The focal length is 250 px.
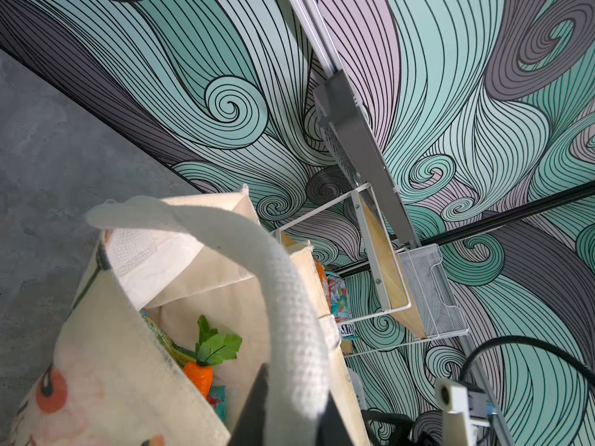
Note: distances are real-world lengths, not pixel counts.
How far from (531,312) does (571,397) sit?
189 millimetres

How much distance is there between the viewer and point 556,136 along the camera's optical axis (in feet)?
2.072

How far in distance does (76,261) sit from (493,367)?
99.9cm

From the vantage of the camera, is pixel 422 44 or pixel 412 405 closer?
pixel 422 44

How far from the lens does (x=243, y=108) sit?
49.7cm

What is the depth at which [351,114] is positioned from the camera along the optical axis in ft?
1.192

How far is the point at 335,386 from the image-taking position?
261mm

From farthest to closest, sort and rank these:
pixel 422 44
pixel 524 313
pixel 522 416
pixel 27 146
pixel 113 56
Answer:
1. pixel 524 313
2. pixel 522 416
3. pixel 422 44
4. pixel 113 56
5. pixel 27 146

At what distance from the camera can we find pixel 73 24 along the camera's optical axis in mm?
360

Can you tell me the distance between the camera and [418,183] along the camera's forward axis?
713mm

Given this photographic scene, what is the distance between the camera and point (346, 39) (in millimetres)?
424

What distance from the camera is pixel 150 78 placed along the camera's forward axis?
43.0cm

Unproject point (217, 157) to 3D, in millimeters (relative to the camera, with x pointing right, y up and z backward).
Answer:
(-188, 141, -577)

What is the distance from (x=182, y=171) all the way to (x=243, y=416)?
603 millimetres

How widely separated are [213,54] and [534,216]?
1.005 meters

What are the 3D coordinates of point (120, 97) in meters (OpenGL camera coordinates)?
(-0.322, 0.213, -0.443)

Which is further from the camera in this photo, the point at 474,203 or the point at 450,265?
the point at 450,265
